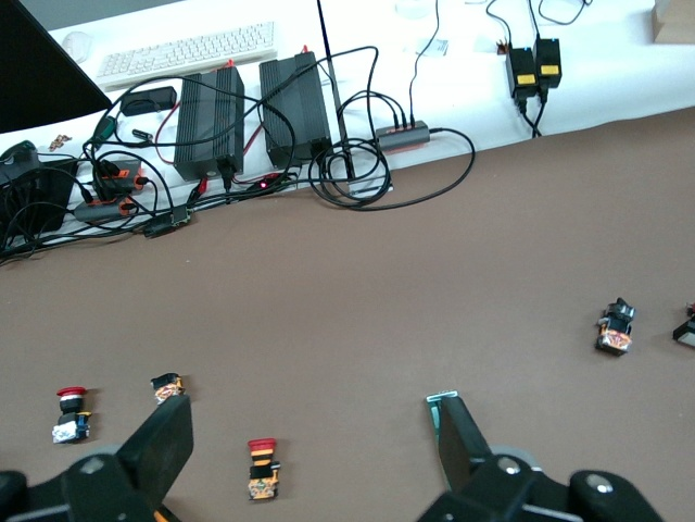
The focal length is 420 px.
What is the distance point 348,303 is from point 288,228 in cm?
18.0

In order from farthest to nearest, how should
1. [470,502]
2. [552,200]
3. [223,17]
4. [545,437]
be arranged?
[223,17] → [552,200] → [545,437] → [470,502]

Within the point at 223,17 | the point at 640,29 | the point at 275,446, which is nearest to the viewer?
the point at 275,446

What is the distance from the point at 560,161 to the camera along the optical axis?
0.731m

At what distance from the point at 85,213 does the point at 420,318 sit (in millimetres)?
657

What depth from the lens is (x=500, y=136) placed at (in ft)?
2.558

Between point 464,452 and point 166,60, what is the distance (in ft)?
3.628

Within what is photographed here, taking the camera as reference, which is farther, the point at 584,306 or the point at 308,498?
the point at 584,306

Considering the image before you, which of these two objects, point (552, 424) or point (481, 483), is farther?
point (552, 424)

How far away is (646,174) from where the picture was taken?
0.698 meters

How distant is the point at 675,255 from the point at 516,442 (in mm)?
379

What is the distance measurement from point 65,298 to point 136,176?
0.856 feet

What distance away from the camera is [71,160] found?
876 mm

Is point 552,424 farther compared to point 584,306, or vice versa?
point 584,306

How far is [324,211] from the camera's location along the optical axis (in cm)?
75.0

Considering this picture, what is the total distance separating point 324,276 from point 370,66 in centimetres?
49.8

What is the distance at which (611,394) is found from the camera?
56.5 centimetres

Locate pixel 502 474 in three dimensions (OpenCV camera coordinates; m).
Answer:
(0.037, 0.051, 0.101)

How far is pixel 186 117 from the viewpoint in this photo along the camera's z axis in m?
0.826

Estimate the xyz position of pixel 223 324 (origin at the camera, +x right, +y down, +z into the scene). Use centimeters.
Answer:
(-20.8, 9.5, 68.5)

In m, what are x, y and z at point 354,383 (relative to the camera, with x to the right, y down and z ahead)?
(0.006, 0.172, 0.618)

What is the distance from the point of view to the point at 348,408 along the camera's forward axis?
605 mm

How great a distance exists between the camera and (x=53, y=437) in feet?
2.112
